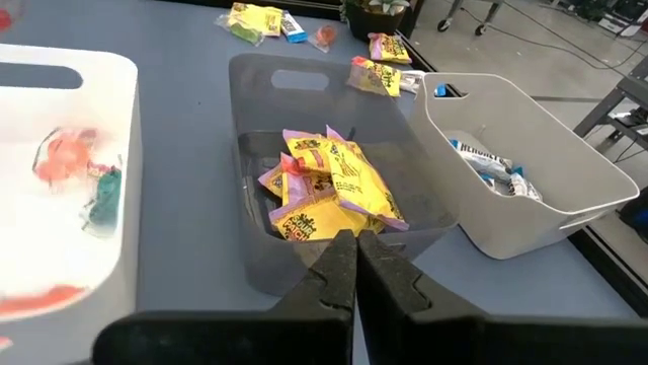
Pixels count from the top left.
- pixel x=65, y=104 depth: 10 inches.
- pixel x=263, y=293 camera depth: 9 inches.
- pixel x=580, y=119 distance to camera: 102 inches.
- viewer distance to pixel x=99, y=190: 10 inches.
- depth at pixel x=401, y=194: 11 inches.
